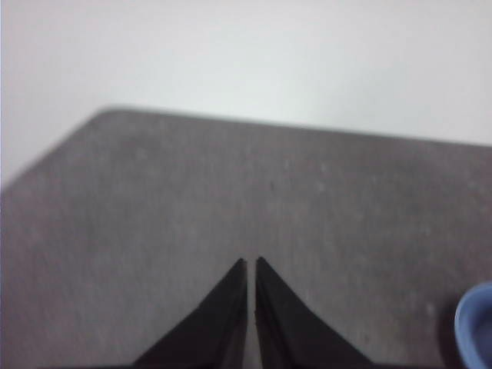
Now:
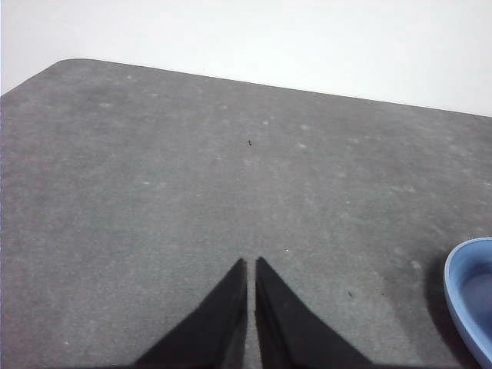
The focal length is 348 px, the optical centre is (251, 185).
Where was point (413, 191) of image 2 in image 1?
[430, 231]
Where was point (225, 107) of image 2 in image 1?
[248, 150]
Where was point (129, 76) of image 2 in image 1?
[162, 124]
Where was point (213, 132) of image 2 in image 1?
[237, 176]
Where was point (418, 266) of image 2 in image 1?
[432, 309]
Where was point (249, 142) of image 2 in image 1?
[271, 185]
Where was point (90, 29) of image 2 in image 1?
[127, 83]
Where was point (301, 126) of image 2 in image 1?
[321, 167]
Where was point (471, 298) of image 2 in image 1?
[483, 341]
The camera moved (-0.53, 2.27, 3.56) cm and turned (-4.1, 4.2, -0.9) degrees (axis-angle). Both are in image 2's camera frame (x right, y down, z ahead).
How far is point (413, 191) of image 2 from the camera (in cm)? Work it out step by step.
Same point in image 1: (430, 231)
Lens distortion: small
Corrected for the turn = (430, 231) rotated by (4.1, -4.2, 0.9) degrees = (397, 207)
Parallax in x = 397 - 413 = -16 px
Pixels from centre = 397 - 251 = 146 px
Depth = (focal length * move right - pixels from centre * move ahead) / parallax = (348 * (-0.53) - 146 * 3.56) / (-16) = (-184.44 - 519.76) / (-16) = -704.2 / (-16) = 44.0 cm
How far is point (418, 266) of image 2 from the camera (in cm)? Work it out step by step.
Same point in image 1: (432, 309)
Lens distortion: small
Corrected for the turn = (432, 309) rotated by (4.1, -4.2, 0.9) degrees = (396, 280)
Parallax in x = 396 - 418 = -22 px
Pixels from centre = 396 - 251 = 145 px
Depth = (focal length * move right - pixels from centre * move ahead) / parallax = (348 * (-0.53) - 145 * 3.56) / (-22) = (-184.44 - 516.2) / (-22) = -700.64 / (-22) = 31.8 cm
